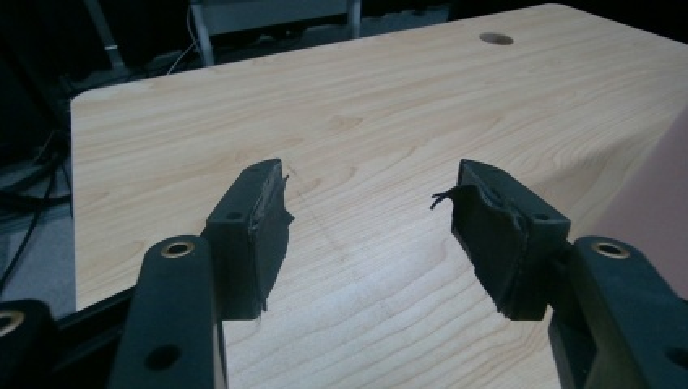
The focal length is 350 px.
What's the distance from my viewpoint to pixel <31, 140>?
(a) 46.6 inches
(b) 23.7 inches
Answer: a
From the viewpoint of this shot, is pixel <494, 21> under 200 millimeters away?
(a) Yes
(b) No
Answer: b
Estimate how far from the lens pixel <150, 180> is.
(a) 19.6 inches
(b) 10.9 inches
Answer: b
